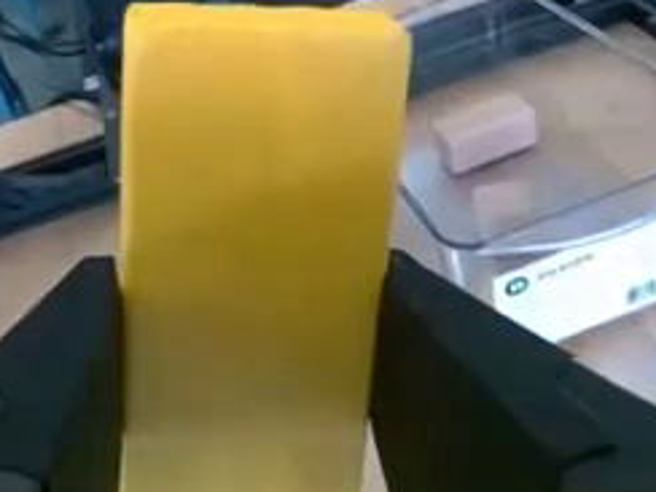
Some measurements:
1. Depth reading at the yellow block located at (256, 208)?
The depth is 93 mm.
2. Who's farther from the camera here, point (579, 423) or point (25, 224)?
Point (25, 224) is the farther one.
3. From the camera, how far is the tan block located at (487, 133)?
Approximately 595 mm.
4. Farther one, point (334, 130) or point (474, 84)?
That would be point (474, 84).
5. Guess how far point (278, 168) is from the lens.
That's 92 mm.
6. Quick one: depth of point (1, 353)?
It's about 74 mm away.
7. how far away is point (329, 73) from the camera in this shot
The depth is 90 mm.
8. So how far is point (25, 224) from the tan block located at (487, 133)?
That's roughly 355 mm.
